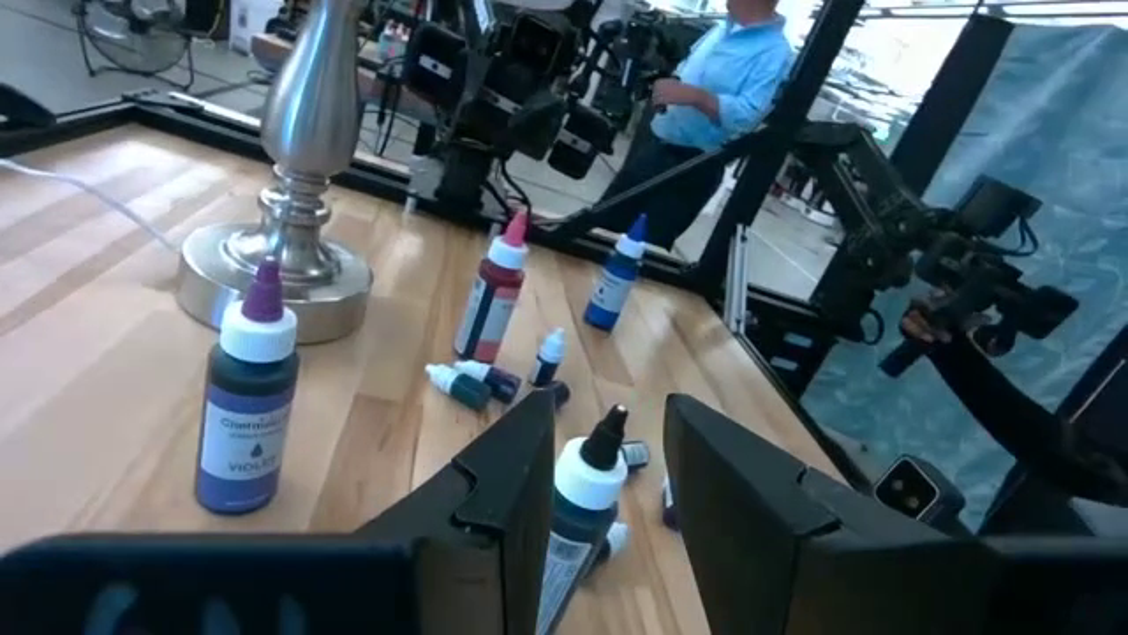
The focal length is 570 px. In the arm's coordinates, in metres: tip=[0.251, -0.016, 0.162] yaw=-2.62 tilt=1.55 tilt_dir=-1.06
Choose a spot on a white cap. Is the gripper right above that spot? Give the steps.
White cap: pixel (259, 343)
Where the gripper would land: below the image
Error right in the image ≈ -0.116 m
Error up in the image ≈ 0.113 m
Image right, in the arm's axes = (cos(yaw), sin(yaw)) = (cos(-2.62), sin(-2.62)) = (-0.867, -0.498)
Image up, in the arm's axes = (-sin(yaw), cos(yaw)) = (0.498, -0.867)
Move = error right × image right + error up × image up = -0.116 × (-0.867, -0.498) + 0.113 × (0.498, -0.867) = (0.157, -0.040) m
Target = tip + move = (0.251, -0.016) + (0.157, -0.040) = (0.408, -0.056) m
Length of the move = √(0.157² + (-0.040)²) = 0.162 m
Lined up (within 0.02 m)? 0.162 ≥ 0.02, so no
